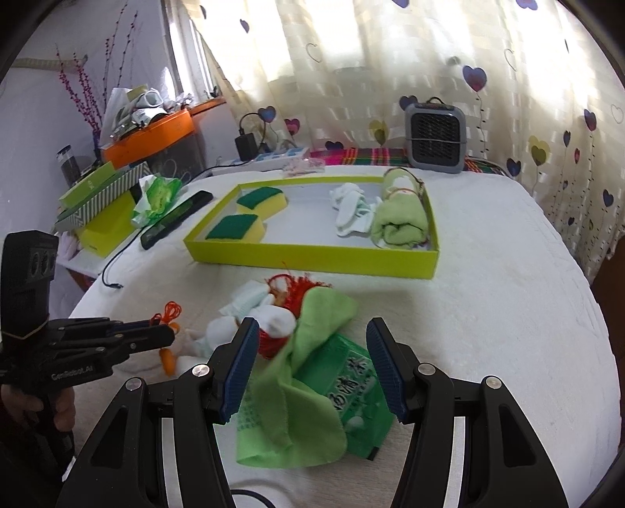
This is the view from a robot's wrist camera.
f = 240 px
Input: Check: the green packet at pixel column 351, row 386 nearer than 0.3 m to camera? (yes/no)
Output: yes
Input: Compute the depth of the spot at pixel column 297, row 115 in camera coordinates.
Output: Around 0.534 m.
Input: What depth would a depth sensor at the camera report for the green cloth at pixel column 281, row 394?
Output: Around 0.125 m.
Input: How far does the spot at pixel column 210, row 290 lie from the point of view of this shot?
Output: 0.244 m, roughly.
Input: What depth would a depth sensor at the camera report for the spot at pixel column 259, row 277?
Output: Estimated at 0.245 m.
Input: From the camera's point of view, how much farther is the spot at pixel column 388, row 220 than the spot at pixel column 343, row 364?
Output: Depth difference is 0.065 m.
